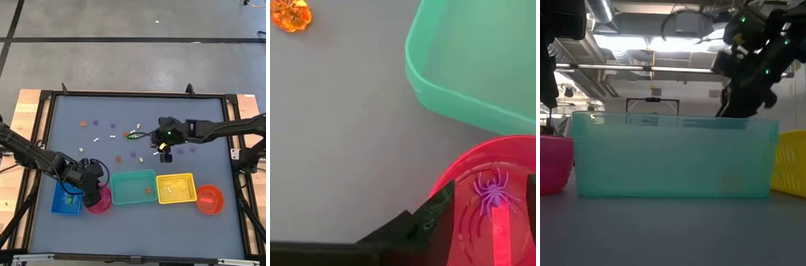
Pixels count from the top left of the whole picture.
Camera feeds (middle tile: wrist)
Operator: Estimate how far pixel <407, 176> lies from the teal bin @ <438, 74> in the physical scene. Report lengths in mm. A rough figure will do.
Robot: 75 millimeters
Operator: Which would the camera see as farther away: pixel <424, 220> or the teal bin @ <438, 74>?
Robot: The teal bin @ <438, 74> is deeper.
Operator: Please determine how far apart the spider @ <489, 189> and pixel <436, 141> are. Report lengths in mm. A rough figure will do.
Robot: About 49 millimeters.
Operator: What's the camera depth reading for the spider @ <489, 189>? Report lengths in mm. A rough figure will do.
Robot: Somewhere near 184 millimeters.
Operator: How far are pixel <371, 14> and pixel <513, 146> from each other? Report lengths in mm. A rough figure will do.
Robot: Approximately 134 millimeters.
